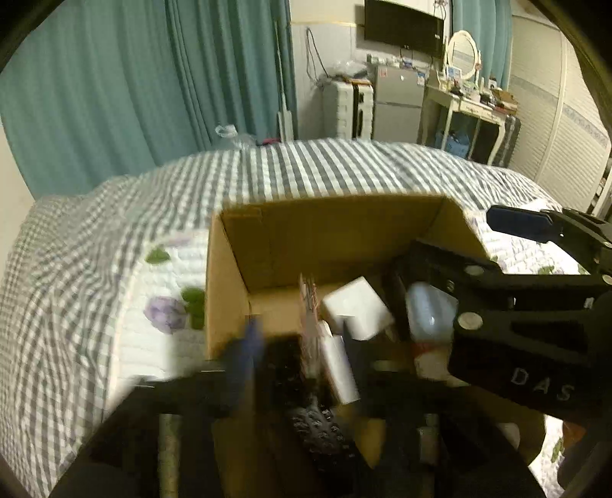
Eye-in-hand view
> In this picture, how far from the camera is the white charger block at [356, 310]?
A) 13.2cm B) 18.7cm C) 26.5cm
B) 18.7cm
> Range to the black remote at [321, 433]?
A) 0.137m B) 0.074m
A) 0.137m
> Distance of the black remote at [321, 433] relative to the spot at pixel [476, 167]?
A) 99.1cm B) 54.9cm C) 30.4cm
B) 54.9cm
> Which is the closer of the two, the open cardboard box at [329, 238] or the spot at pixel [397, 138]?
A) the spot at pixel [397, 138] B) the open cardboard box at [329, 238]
B) the open cardboard box at [329, 238]
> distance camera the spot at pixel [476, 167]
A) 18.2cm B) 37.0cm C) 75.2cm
B) 37.0cm
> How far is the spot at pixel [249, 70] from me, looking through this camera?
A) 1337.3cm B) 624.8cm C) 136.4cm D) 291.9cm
C) 136.4cm
